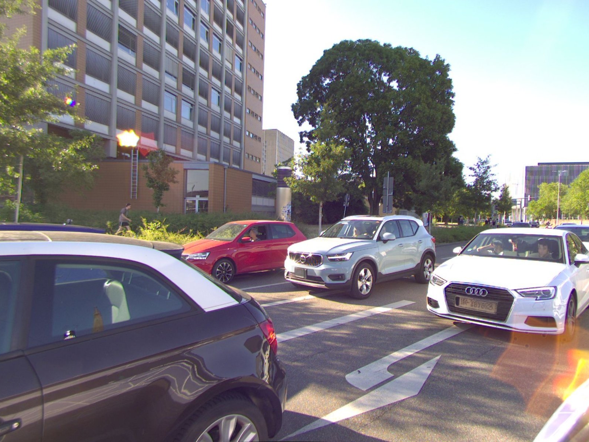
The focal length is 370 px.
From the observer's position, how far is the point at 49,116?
948 cm

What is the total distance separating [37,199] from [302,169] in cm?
2042

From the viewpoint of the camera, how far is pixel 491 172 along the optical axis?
32.5 metres

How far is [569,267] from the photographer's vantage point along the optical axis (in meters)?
4.98

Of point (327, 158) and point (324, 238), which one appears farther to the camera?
point (327, 158)

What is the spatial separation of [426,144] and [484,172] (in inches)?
234

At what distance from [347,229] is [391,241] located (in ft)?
5.46

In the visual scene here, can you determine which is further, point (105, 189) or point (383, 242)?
point (105, 189)

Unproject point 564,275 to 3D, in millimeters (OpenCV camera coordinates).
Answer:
(3441, 665, 4750)

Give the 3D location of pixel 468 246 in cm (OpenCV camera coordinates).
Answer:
(298, 42, 633)

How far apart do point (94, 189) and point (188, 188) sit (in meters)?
7.88

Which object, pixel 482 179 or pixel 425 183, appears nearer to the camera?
pixel 425 183

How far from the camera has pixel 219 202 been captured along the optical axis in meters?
27.9

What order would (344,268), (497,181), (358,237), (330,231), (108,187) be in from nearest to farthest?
1. (344,268)
2. (358,237)
3. (330,231)
4. (108,187)
5. (497,181)

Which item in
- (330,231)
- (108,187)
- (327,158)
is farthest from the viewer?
(108,187)

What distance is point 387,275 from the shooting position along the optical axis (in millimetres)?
7706

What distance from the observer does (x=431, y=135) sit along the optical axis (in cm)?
3140

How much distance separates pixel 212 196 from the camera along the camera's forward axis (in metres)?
27.1

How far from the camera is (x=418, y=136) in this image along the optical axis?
3270 centimetres

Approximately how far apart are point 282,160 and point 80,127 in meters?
17.0

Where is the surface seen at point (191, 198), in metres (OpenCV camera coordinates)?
(-7.97, -1.66, 28.00)

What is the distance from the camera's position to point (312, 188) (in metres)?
15.3

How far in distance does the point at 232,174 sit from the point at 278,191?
8416 millimetres
